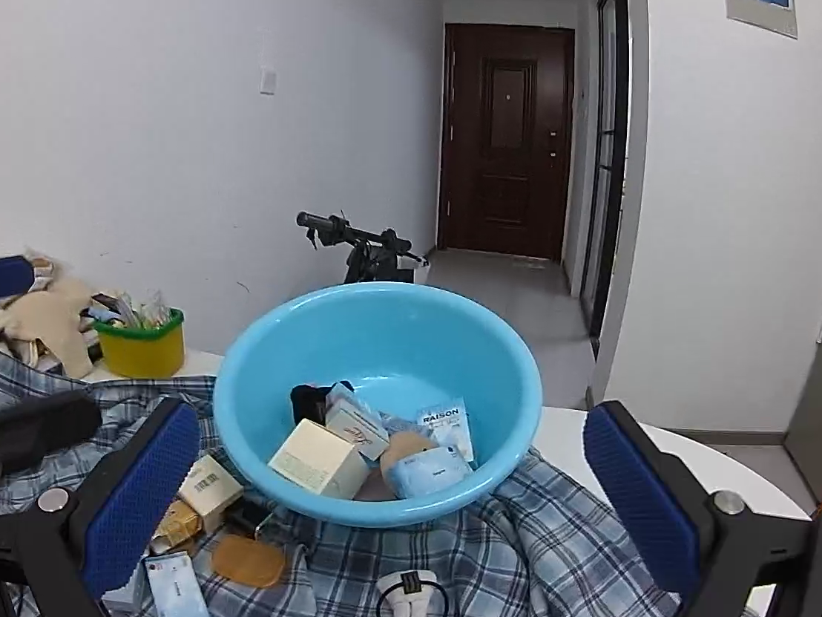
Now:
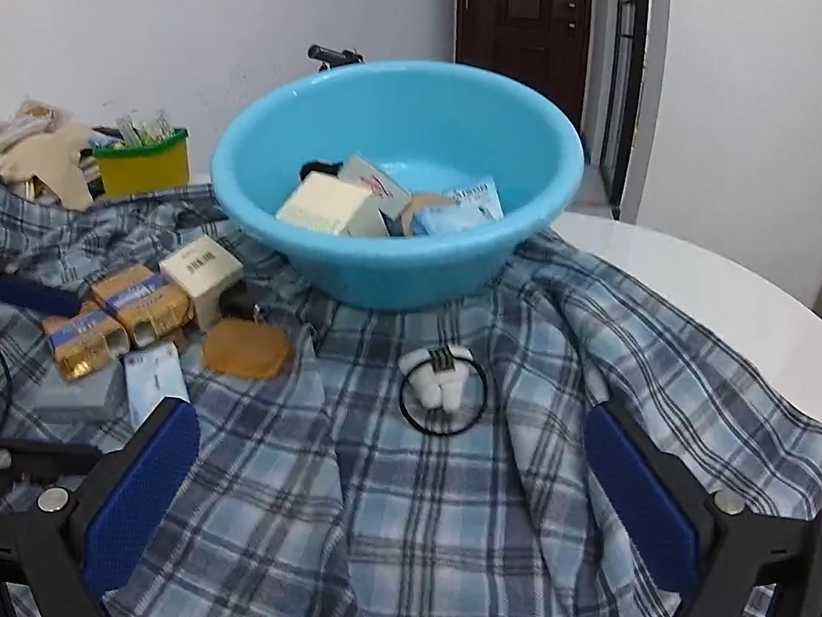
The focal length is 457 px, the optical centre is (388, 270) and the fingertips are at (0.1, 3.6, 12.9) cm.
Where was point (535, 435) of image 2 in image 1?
out of view
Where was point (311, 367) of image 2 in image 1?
[304, 582]
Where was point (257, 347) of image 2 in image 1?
[258, 558]
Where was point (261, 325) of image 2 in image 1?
[261, 541]
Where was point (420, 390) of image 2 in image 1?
[393, 606]
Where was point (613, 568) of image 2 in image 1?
out of view
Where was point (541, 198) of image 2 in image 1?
[502, 451]
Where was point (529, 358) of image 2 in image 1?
[484, 577]
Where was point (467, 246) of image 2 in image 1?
[434, 508]
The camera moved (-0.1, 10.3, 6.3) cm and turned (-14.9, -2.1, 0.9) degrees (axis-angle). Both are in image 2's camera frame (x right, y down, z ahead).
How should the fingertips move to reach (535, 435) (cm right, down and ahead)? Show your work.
Same point in image 1: out of view, so can't triangulate
Depth by eye ≈ 23.8 cm
Right of the camera ≈ 8.3 cm
Down from the camera ≈ 9.3 cm
Offset = (right, down, depth) - fingertips = (8.3, 9.3, 23.8) - (0.1, 3.6, 12.9) = (8.2, 5.7, 10.9) cm
Between the fingers? no
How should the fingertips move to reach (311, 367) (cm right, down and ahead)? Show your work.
Same point in image 1: (304, 582)
Lens distortion: too large to triangulate
Depth by eye ≈ 29.8 cm
Right of the camera ≈ -5.2 cm
Down from the camera ≈ 6.4 cm
Offset = (right, down, depth) - fingertips = (-5.2, 6.4, 29.8) - (0.1, 3.6, 12.9) = (-5.3, 2.8, 16.9) cm
Between the fingers? no
